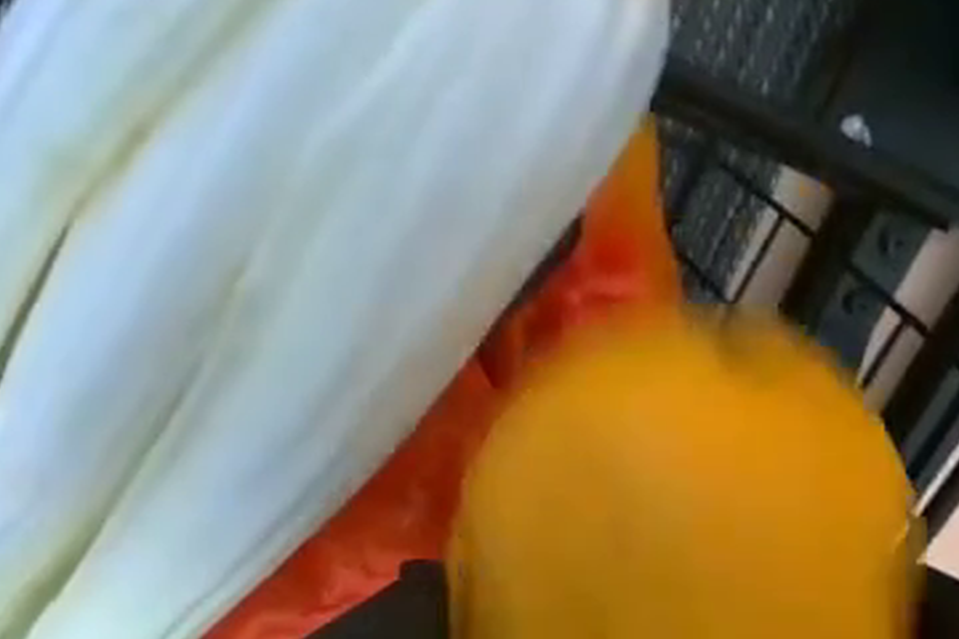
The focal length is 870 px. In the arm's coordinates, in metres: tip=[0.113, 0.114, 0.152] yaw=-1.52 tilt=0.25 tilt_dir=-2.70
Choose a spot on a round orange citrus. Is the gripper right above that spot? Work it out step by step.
Round orange citrus: pixel (675, 603)
Going straight down, the gripper lands at: (684, 593)
Offset right in the image ≈ -0.003 m
Offset up in the image ≈ 0.005 m
Image right, in the arm's axes = (cos(yaw), sin(yaw)) = (cos(-1.52), sin(-1.52)) = (0.051, -0.999)
Image up, in the arm's axes = (-sin(yaw), cos(yaw)) = (0.999, 0.051)
Move = offset right × image right + offset up × image up = -0.003 × (0.051, -0.999) + 0.005 × (0.999, 0.051) = (0.005, 0.003) m
Goal = tip + move = (0.113, 0.114) + (0.005, 0.003) = (0.118, 0.117) m
Distance to move = √(0.005² + 0.003²) = 0.006 m
Lined up (within 0.02 m)? 0.006 < 0.02, so yes
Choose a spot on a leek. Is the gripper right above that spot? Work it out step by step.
Leek: pixel (211, 312)
Going straight down, the gripper lands at: (684, 593)
Offset right in the image ≈ -0.050 m
Offset up in the image ≈ 0.039 m
Image right, in the arm's axes = (cos(yaw), sin(yaw)) = (cos(-1.52), sin(-1.52)) = (0.051, -0.999)
Image up, in the arm's axes = (-sin(yaw), cos(yaw)) = (0.999, 0.051)
Move = offset right × image right + offset up × image up = -0.050 × (0.051, -0.999) + 0.039 × (0.999, 0.051) = (0.036, 0.052) m
Goal = tip + move = (0.113, 0.114) + (0.036, 0.052) = (0.149, 0.166) m
Distance to move = √(0.036² + 0.052²) = 0.063 m
Lined up (within 0.02 m)? 0.063 ≥ 0.02, so no
